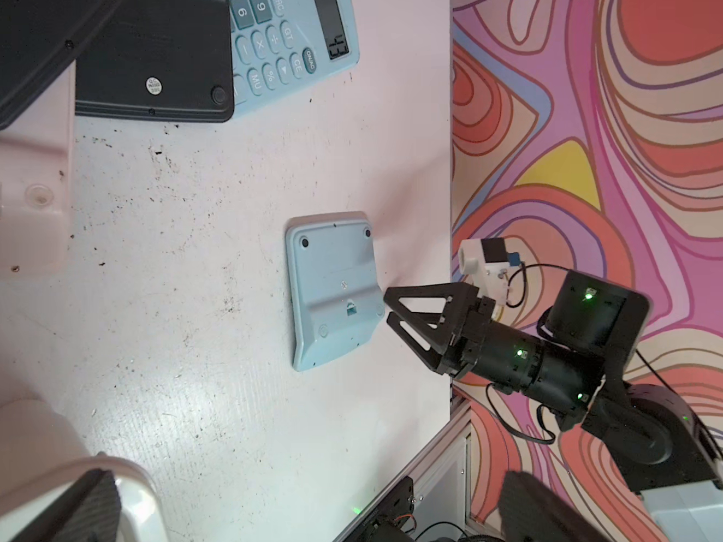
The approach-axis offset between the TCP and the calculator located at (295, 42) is 0.298 meters.
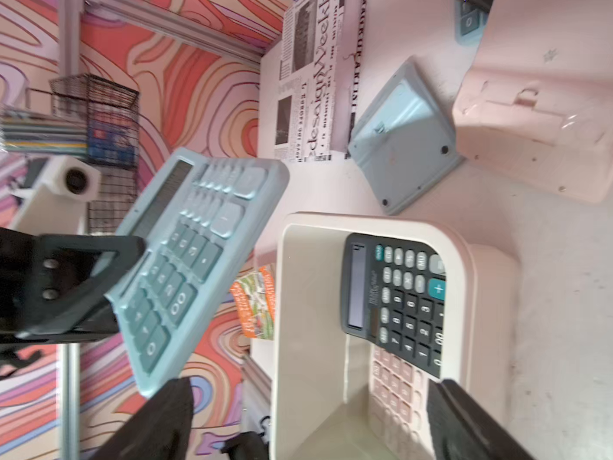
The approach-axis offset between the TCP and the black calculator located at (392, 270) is 0.212 meters.
